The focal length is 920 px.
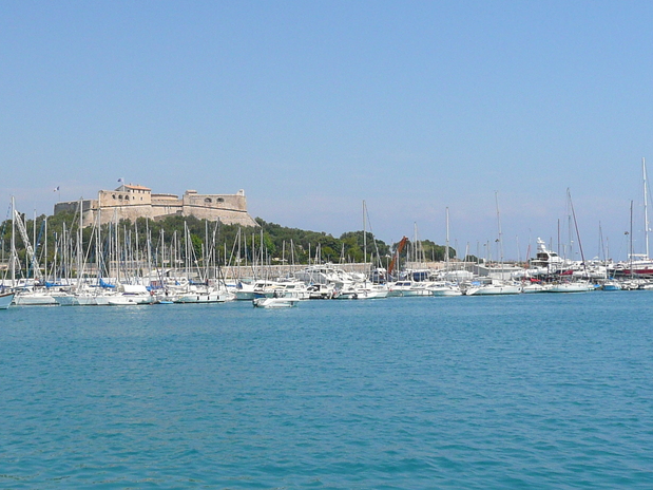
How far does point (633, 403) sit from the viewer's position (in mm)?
17821

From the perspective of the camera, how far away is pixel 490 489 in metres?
11.0

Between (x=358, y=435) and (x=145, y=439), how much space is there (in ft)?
10.8

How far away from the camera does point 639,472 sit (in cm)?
1186

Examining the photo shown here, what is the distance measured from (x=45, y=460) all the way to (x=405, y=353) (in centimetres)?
1827

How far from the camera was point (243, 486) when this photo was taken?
36.2 ft

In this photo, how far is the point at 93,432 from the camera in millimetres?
14719

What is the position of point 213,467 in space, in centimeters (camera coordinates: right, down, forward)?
(-149, 292, 1211)

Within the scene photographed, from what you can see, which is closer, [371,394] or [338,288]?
[371,394]

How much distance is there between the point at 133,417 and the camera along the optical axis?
16360 mm

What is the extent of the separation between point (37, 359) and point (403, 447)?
17.5 metres

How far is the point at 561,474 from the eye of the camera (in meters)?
11.7

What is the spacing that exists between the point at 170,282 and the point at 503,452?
65.4 m

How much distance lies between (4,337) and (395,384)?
73.9ft

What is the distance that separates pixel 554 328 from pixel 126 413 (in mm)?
28200

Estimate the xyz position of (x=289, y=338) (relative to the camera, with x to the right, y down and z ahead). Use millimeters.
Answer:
(-1490, 3683, 36434)

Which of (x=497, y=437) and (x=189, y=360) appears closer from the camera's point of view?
(x=497, y=437)

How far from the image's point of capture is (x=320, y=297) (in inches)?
3097

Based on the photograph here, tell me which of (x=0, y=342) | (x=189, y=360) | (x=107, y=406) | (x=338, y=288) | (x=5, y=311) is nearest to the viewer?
(x=107, y=406)

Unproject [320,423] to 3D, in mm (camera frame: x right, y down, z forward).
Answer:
(-123, 2981, 15493)

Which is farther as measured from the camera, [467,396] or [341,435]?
[467,396]

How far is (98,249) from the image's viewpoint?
69.3 m

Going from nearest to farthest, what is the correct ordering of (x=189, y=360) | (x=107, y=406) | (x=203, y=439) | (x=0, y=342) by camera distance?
(x=203, y=439)
(x=107, y=406)
(x=189, y=360)
(x=0, y=342)
